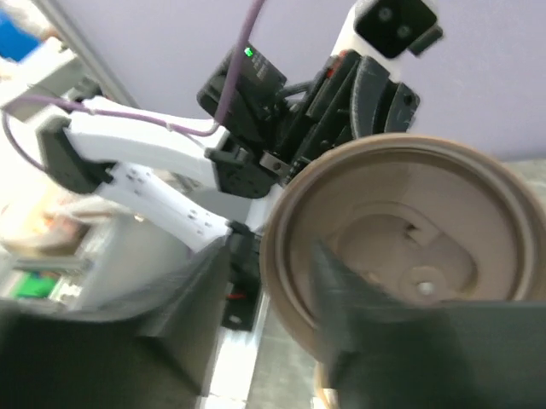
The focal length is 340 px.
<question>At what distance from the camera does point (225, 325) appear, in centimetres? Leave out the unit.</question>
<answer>60.9</answer>
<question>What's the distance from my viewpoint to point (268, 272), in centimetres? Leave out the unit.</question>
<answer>15.1</answer>
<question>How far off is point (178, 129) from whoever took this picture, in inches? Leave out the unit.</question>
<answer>14.5</answer>
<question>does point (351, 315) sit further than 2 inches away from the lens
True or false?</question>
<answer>true</answer>
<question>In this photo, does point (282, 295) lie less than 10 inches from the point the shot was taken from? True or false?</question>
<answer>true</answer>
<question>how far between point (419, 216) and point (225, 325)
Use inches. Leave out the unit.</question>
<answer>21.0</answer>
